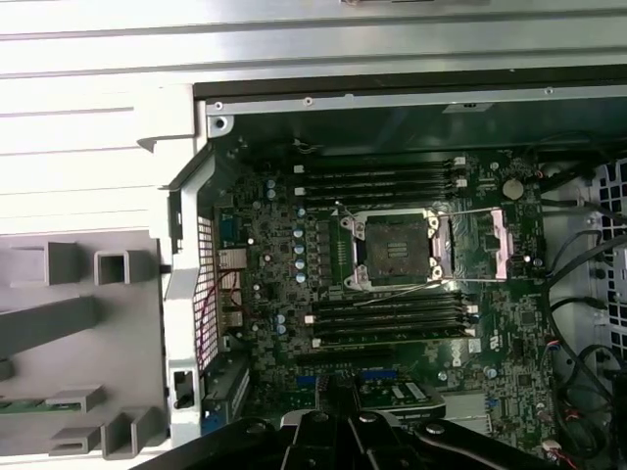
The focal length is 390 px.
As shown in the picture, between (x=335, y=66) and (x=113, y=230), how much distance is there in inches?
10.80

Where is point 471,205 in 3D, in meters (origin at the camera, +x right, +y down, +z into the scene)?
(0.151, -0.033, 0.368)

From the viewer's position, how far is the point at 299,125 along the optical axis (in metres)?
0.26

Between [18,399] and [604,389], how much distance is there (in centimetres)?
54.6

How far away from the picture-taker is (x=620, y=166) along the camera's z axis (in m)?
0.35

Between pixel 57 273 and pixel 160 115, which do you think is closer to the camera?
pixel 160 115

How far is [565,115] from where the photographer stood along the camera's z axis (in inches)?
10.28

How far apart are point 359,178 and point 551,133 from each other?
0.17m

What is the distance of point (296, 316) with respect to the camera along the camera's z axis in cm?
36.0

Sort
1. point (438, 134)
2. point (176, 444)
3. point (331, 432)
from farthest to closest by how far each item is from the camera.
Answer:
point (438, 134) → point (176, 444) → point (331, 432)

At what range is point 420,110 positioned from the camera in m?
0.23

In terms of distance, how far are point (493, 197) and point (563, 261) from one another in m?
0.10

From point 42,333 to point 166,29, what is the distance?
30.2 centimetres

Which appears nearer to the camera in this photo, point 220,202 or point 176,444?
point 176,444

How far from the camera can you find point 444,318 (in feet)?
1.18

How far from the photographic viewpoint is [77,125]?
1.248 ft

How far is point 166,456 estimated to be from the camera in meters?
0.09

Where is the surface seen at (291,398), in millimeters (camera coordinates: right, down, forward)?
(-19, 143, 352)

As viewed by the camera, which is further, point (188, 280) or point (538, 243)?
point (538, 243)

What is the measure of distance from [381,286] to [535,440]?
0.677 feet

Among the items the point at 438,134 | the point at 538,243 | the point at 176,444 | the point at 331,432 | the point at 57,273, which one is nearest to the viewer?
the point at 331,432

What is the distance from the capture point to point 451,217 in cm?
36.6

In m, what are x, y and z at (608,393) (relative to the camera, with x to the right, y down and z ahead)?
(0.268, 0.138, 0.347)
